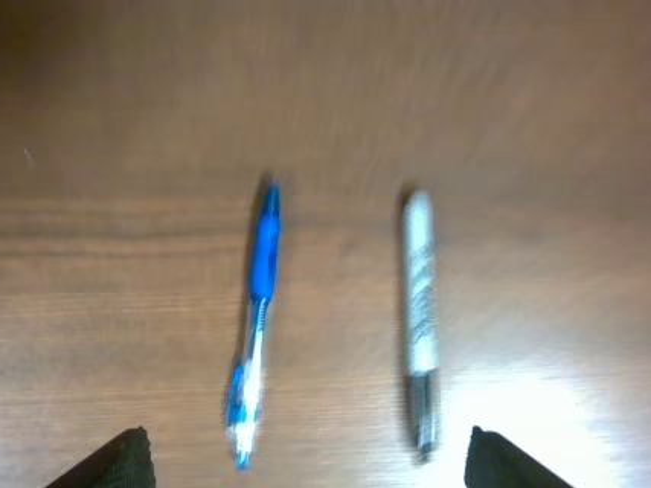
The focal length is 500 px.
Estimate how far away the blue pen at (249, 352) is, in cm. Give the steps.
Real span ≈ 14.5 cm
Opposite edges: (237, 468), (268, 186)
Span in the image = √((268 - 237)² + (468 - 186)²) = 284 px
Distance = focal length · real span / span in the image = 500 · 14.5 / 284 = 25.5 cm
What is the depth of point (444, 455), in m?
0.263
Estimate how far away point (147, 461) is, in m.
0.093
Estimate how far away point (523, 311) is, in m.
0.255
